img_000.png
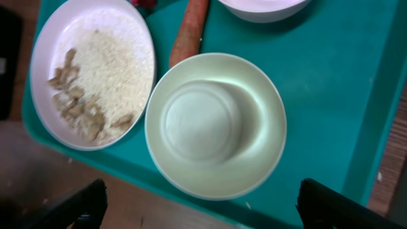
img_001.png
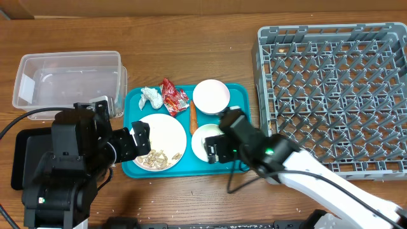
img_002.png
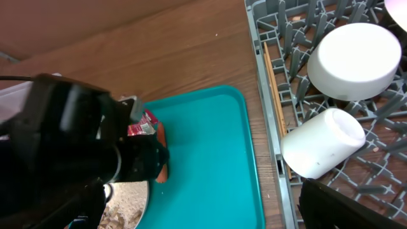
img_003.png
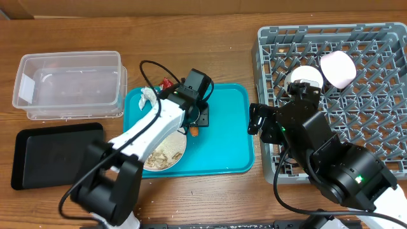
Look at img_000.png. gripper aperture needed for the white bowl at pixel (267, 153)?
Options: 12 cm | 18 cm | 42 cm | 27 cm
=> 12 cm
